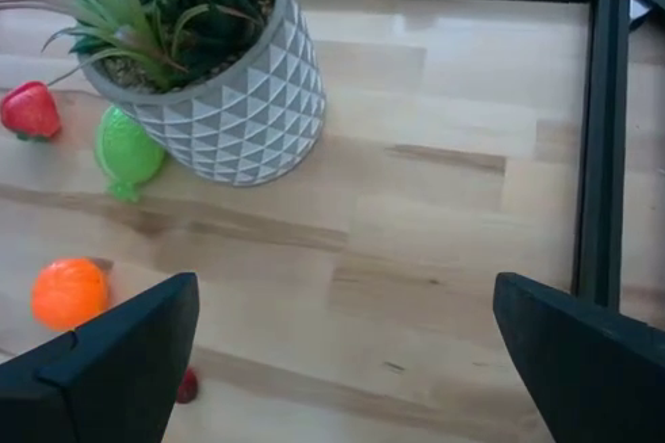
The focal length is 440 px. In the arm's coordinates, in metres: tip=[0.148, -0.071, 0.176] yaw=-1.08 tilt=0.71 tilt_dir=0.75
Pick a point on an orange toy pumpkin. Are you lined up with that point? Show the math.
Orange toy pumpkin: pixel (71, 290)
Spot straight below the gripper: (396, 337)
Offset right in the image ≈ -0.221 m
Offset up in the image ≈ 0.032 m
Image right, in the arm's axes = (cos(yaw), sin(yaw)) = (cos(-1.08), sin(-1.08)) = (0.471, -0.882)
Image up, in the arm's axes = (-sin(yaw), cos(yaw)) = (0.882, 0.471)
Move = offset right × image right + offset up × image up = -0.221 × (0.471, -0.882) + 0.032 × (0.882, 0.471) = (-0.076, 0.210) m
Goal = tip + move = (0.148, -0.071) + (-0.076, 0.210) = (0.072, 0.139) m
Distance to move = √((-0.076)² + 0.210²) = 0.223 m
Lined up (within 0.02 m)? 0.223 ≥ 0.02, so no
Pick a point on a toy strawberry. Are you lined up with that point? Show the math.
Toy strawberry: pixel (29, 111)
Spot straight below the gripper: (396, 337)
Offset right in the image ≈ -0.296 m
Offset up in the image ≈ 0.185 m
Image right, in the arm's axes = (cos(yaw), sin(yaw)) = (cos(-1.08), sin(-1.08)) = (0.471, -0.882)
Image up, in the arm's axes = (-sin(yaw), cos(yaw)) = (0.882, 0.471)
Move = offset right × image right + offset up × image up = -0.296 × (0.471, -0.882) + 0.185 × (0.882, 0.471) = (0.024, 0.348) m
Goal = tip + move = (0.148, -0.071) + (0.024, 0.348) = (0.172, 0.277) m
Distance to move = √(0.024² + 0.348²) = 0.349 m
Lined up (within 0.02 m)? 0.349 ≥ 0.02, so no
